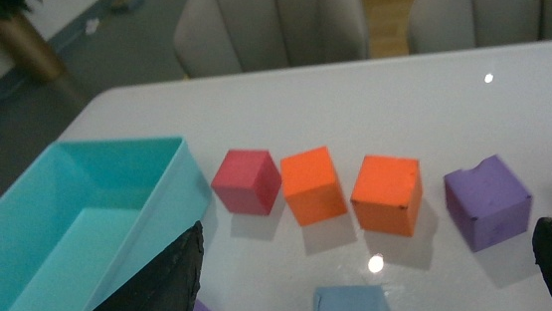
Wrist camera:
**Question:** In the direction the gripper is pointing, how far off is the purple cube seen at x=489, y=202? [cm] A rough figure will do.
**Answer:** approximately 21 cm

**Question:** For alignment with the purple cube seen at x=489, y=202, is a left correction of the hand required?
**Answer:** no

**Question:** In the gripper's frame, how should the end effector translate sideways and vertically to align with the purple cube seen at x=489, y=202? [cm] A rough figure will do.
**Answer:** right: 15 cm, then down: 16 cm

